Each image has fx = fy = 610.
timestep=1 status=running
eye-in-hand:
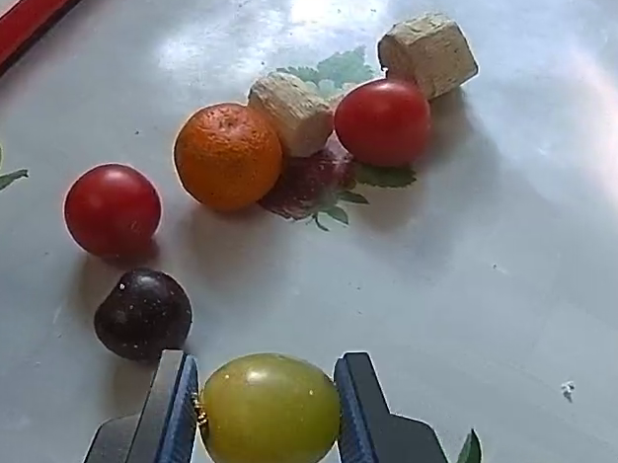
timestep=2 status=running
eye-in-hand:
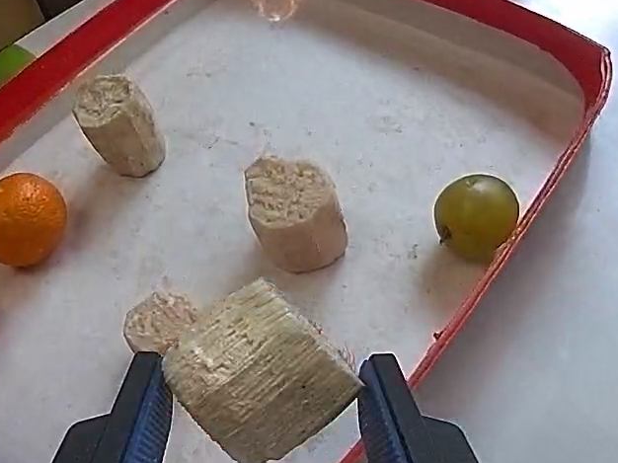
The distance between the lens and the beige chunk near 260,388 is 0.11m.
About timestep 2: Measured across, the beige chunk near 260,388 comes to 0.03m.
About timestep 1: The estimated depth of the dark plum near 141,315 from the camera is 0.17m.
